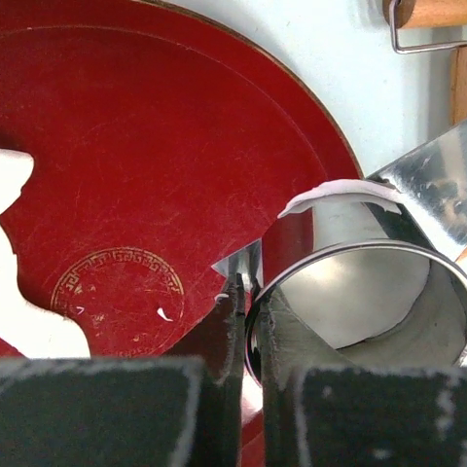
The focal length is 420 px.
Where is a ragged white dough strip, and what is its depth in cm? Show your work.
Pixel: (339, 190)
Opposite edges: (292, 199), (401, 195)
Size in the image = √((401 − 292)² + (199 − 195)²) = 109 px
Real size ≈ 3.5 cm
Distance from the camera = focal length × real size ÷ size in the image = 420 × 3.5 ÷ 109 = 13.5 cm
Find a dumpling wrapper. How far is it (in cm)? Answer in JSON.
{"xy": [41, 333], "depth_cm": 21.1}
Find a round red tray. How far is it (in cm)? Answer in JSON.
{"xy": [176, 133], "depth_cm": 21.5}
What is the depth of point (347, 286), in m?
0.149
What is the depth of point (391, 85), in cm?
25.5
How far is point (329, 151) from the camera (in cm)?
23.6
